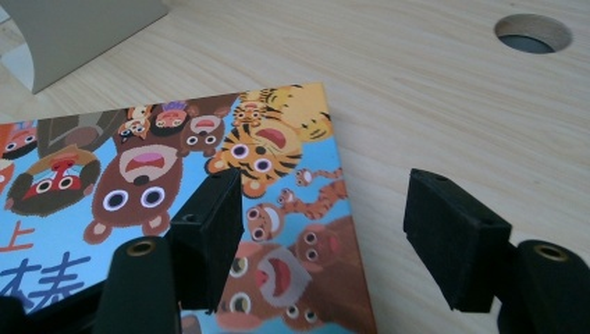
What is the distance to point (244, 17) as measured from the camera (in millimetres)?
275

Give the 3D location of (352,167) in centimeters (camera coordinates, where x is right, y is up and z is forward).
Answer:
(3.3, 0.0, 17.4)

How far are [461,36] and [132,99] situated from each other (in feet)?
0.831

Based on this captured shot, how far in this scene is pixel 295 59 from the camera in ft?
0.765

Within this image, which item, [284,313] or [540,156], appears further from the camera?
[540,156]

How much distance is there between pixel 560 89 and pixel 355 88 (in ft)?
0.414

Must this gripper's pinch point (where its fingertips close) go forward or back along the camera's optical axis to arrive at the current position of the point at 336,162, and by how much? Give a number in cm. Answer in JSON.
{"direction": "forward", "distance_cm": 3.2}

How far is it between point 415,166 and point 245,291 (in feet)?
0.370

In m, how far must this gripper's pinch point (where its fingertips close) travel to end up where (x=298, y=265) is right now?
0.033

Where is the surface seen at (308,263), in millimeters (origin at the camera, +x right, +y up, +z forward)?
(5, -38, 119)

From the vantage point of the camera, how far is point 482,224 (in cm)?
6.2

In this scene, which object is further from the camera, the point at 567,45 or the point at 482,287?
the point at 567,45

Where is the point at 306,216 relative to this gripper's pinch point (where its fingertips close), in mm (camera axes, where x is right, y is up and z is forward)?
(-4, -15, 18)

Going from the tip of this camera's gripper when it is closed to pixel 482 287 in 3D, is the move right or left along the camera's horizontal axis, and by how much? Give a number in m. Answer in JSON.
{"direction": "right", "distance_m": 0.032}

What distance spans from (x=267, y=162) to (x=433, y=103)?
11.8 centimetres

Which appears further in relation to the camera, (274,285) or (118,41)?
(118,41)

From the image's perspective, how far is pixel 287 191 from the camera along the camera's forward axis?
13.7 centimetres

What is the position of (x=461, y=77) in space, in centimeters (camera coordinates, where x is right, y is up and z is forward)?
(11.3, 6.1, 20.4)

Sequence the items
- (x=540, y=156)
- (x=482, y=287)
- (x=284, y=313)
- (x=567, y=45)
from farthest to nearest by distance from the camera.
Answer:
(x=567, y=45) > (x=540, y=156) > (x=284, y=313) > (x=482, y=287)

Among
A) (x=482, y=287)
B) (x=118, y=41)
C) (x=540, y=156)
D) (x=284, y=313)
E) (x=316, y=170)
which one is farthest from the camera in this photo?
(x=118, y=41)

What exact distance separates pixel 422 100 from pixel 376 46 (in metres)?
0.064

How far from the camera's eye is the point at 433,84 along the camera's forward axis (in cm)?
20.3

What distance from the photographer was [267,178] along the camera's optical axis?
142 mm

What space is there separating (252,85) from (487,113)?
156mm

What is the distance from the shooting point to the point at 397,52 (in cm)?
22.5

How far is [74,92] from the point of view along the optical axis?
0.242 m

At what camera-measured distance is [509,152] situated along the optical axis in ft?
0.550
